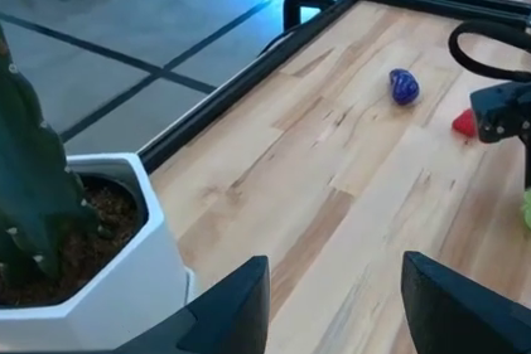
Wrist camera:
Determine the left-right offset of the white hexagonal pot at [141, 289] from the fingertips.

left 10.9 centimeters

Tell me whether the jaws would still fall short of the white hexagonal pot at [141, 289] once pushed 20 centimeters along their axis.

no

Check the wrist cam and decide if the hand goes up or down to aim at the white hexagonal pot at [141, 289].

down

